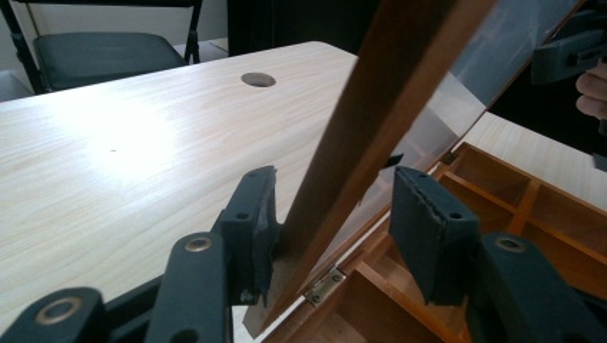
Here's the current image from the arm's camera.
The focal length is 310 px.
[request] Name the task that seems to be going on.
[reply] Opening or closing a box lid
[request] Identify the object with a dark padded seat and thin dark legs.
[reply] It is a chair.
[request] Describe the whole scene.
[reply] A dark gripper is around the edge of the raised, wood-framed clear lid of a compartmented wooden box on a pale wood-grain table. Part of another dark gripper and some fingertips show at the right edge. A chair with a dark seat stands beyond the table at the upper left.
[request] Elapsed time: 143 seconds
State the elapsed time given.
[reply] 143 seconds
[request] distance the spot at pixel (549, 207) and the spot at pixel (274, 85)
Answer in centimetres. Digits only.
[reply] 34.5
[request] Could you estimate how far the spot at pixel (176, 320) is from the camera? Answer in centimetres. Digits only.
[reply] 5.0
